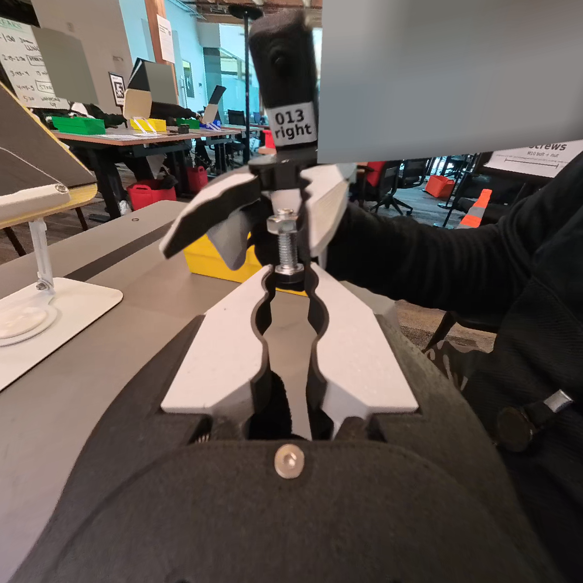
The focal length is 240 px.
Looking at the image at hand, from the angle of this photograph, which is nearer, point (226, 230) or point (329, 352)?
point (329, 352)

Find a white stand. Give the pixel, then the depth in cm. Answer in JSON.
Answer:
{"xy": [47, 301], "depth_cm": 38.9}

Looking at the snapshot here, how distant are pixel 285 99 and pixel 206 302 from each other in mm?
328

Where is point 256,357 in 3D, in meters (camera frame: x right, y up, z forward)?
(-0.011, -0.021, 0.076)

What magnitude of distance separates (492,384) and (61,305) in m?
0.590

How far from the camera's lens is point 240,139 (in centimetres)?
437.6

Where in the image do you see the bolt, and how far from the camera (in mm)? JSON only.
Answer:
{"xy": [288, 252], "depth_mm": 130}

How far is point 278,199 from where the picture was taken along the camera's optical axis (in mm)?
205

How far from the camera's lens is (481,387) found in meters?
0.254

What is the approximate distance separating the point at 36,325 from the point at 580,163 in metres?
0.675

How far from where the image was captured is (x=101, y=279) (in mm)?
461

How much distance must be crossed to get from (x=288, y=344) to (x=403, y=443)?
1.037ft

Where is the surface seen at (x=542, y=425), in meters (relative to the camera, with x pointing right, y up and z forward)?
(0.177, -0.094, 0.173)

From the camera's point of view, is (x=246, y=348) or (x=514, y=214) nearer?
(x=246, y=348)

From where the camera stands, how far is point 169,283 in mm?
467

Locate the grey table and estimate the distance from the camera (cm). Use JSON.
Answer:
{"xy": [94, 340], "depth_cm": 34.4}

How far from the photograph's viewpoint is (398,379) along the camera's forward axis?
2.74 inches

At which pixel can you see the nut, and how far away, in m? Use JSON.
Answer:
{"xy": [281, 224], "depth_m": 0.122}

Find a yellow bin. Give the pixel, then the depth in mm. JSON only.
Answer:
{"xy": [213, 263], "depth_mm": 466}

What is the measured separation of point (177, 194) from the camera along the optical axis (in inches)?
126.96

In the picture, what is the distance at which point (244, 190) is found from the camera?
0.171 metres

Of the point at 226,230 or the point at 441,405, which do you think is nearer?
the point at 441,405
